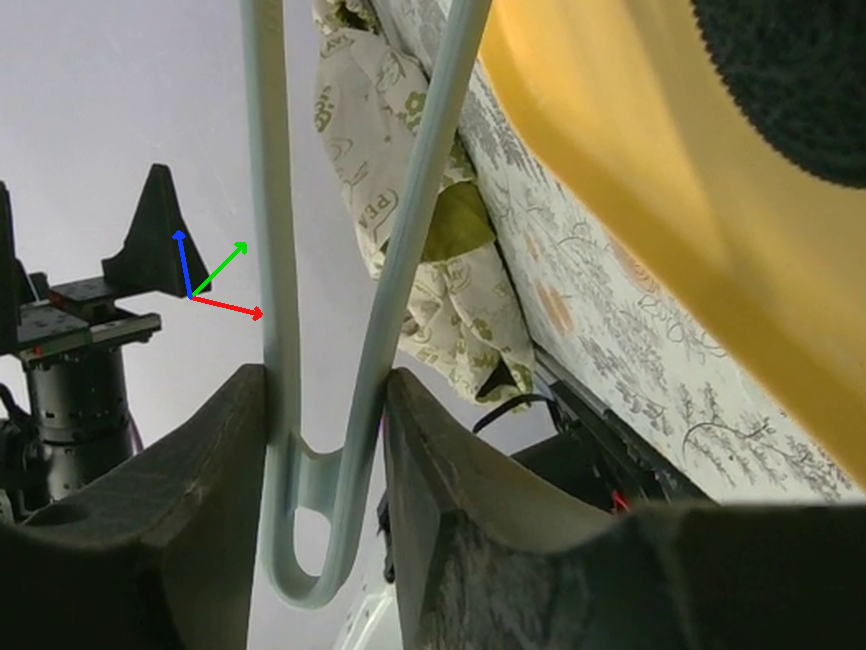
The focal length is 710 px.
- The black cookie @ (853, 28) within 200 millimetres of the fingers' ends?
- yes
